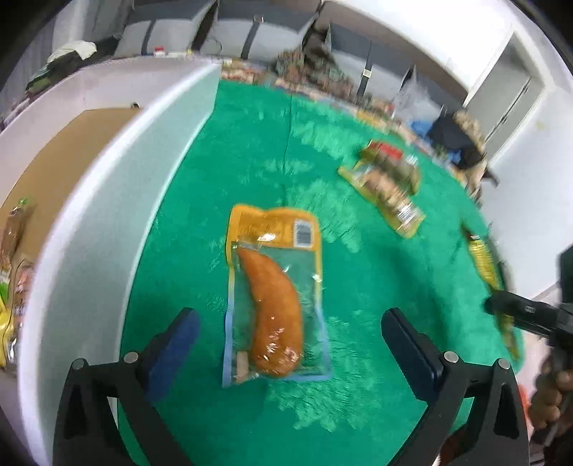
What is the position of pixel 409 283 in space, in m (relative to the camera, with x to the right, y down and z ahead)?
(0.151, 0.046, 0.245)

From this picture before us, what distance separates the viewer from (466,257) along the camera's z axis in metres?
0.343

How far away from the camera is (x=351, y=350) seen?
178 mm

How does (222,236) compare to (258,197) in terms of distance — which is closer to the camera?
(222,236)

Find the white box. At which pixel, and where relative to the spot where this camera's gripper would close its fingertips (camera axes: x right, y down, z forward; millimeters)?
[118,201], offset (-108, -63, -23)

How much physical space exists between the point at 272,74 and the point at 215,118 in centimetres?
73.4

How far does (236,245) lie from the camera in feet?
0.645

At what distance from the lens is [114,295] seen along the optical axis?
0.114 meters

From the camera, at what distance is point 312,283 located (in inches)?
7.89

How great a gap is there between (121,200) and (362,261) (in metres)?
0.233

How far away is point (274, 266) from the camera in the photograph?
0.186 m

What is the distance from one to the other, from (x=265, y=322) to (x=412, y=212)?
0.890 ft

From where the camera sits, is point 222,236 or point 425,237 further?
point 425,237

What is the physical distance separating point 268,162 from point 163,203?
146 millimetres

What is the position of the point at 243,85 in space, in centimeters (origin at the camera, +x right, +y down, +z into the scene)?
(-11.0, -38.9, 42.5)

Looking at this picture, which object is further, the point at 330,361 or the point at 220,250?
the point at 220,250

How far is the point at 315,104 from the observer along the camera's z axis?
1.564 ft

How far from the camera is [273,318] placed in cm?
15.7

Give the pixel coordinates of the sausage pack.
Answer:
[274,298]
